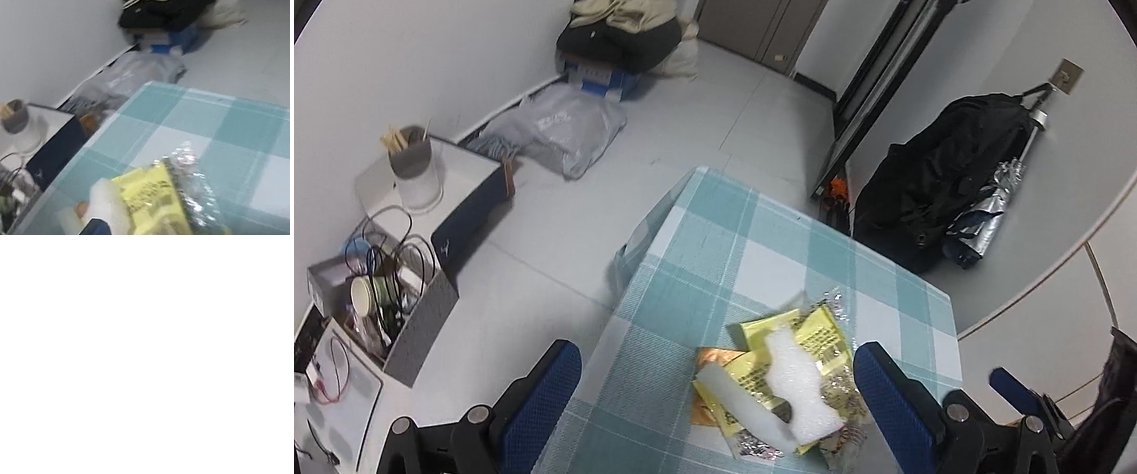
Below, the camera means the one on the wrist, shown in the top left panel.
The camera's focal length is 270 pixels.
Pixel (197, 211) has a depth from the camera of 20.3 cm.
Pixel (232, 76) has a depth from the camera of 113.7 cm.
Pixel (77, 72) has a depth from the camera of 122.4 cm.
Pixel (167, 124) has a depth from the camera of 34.3 cm.
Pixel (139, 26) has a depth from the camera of 121.5 cm.
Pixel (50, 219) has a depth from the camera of 28.1 cm.
